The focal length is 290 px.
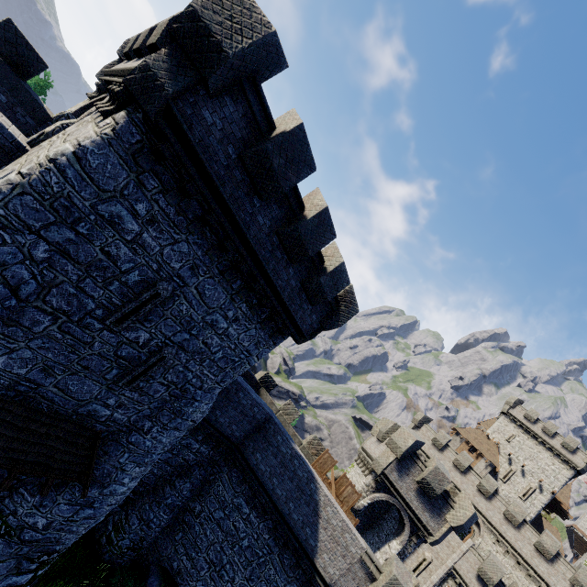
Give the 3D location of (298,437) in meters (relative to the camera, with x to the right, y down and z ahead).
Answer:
(0.36, 10.16, 20.77)

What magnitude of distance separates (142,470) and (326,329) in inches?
371

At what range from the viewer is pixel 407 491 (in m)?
19.8

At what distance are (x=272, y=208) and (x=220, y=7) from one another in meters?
4.44

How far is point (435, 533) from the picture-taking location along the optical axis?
19125 millimetres

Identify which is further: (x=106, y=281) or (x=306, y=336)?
(x=306, y=336)

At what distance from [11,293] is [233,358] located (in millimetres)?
7184

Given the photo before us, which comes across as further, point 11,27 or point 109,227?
point 11,27

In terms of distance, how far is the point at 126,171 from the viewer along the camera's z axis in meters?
6.88

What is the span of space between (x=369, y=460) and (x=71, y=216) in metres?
23.3

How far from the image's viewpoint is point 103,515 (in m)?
11.5

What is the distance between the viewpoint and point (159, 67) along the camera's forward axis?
6.05 metres

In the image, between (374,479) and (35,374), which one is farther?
(374,479)

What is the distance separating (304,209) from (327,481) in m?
18.6

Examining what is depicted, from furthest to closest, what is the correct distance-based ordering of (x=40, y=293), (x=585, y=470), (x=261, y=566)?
(x=585, y=470)
(x=261, y=566)
(x=40, y=293)

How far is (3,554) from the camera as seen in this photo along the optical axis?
9.77 metres

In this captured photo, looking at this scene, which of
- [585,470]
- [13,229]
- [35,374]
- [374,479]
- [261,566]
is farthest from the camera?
[585,470]

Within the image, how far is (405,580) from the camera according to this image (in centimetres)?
1500

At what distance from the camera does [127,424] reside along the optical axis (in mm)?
10930

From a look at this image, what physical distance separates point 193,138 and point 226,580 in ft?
68.7

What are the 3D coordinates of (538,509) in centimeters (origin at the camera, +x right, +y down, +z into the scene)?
(3265, 2875, 3906)

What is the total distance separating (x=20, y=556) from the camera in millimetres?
10234

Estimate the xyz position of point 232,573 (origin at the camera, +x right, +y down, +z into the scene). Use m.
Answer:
(-3.27, 15.04, 15.76)
